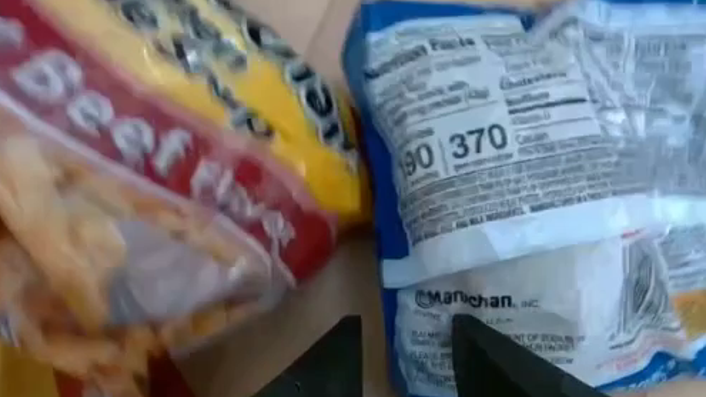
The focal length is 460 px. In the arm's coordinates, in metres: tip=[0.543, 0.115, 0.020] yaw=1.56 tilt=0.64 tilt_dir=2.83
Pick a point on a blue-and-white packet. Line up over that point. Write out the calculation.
Blue-and-white packet: pixel (586, 194)
Spot straight below the gripper: (414, 331)
Error right in the picture ≈ 0.034 m
Error up in the picture ≈ 0.029 m
Picture right, in the arm's axes = (cos(yaw), sin(yaw)) = (cos(1.56), sin(1.56)) = (0.011, 1.000)
Picture up, in the arm's axes = (-sin(yaw), cos(yaw)) = (-1.000, 0.011)
Move = error right × picture right + error up × picture up = 0.034 × (0.011, 1.000) + 0.029 × (-1.000, 0.011) = (-0.029, 0.034) m
Goal = tip + move = (0.543, 0.115) + (-0.029, 0.034) = (0.514, 0.149) m
Distance to move = √((-0.029)² + 0.034²) = 0.045 m
Lined up before moving (within 0.02 m)? 0.045 ≥ 0.02, so no
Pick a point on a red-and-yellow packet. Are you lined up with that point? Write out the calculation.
Red-and-yellow packet: pixel (101, 207)
Spot straight below the gripper: (414, 331)
Error right in the picture ≈ -0.059 m
Error up in the picture ≈ 0.015 m
Picture right, in the arm's axes = (cos(yaw), sin(yaw)) = (cos(1.56), sin(1.56)) = (0.011, 1.000)
Picture up, in the arm's axes = (-sin(yaw), cos(yaw)) = (-1.000, 0.011)
Move = error right × picture right + error up × picture up = -0.059 × (0.011, 1.000) + 0.015 × (-1.000, 0.011) = (-0.016, -0.059) m
Goal = tip + move = (0.543, 0.115) + (-0.016, -0.059) = (0.527, 0.056) m
Distance to move = √((-0.016)² + (-0.059)²) = 0.061 m
Lined up (within 0.02 m)? 0.061 ≥ 0.02, so no
